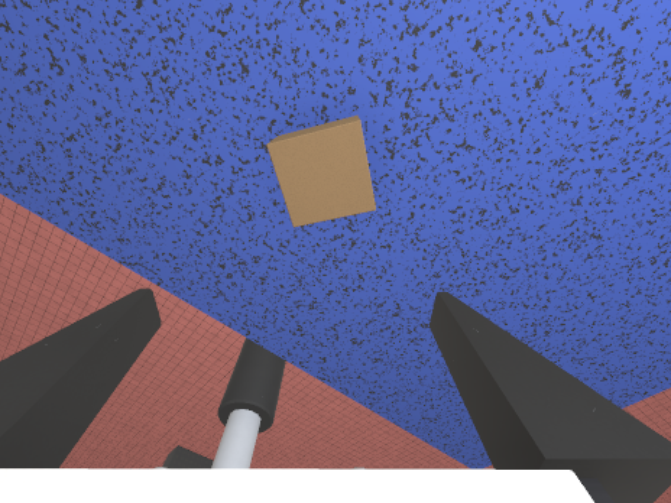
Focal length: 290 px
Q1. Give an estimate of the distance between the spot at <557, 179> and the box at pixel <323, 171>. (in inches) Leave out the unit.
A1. 9.1

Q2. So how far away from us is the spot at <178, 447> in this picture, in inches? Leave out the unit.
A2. 88.1

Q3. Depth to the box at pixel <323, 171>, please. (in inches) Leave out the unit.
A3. 9.4

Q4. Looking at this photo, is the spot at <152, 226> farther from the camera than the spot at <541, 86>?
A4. Yes.

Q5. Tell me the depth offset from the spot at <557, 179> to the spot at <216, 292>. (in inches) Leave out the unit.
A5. 3.0

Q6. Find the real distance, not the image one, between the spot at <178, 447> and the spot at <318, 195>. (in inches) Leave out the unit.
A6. 110.3

